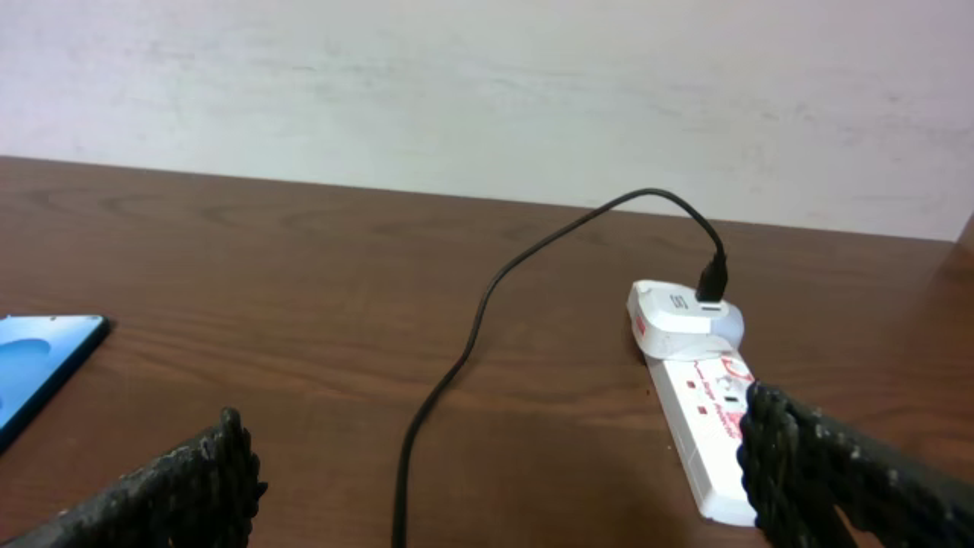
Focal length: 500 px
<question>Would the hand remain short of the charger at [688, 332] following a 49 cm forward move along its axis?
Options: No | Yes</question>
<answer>No</answer>
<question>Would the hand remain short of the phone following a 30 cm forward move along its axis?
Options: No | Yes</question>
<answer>No</answer>
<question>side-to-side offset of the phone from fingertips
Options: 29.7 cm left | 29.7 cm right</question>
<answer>29.7 cm left</answer>
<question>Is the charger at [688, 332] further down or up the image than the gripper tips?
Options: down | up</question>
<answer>up</answer>
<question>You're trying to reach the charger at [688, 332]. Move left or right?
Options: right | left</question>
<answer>right</answer>
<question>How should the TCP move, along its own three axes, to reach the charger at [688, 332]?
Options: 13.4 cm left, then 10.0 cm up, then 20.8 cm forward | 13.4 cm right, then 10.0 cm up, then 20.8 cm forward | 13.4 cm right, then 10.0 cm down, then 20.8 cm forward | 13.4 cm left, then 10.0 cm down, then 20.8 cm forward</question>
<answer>13.4 cm right, then 10.0 cm down, then 20.8 cm forward</answer>
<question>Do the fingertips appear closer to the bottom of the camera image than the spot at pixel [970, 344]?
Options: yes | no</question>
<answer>yes</answer>
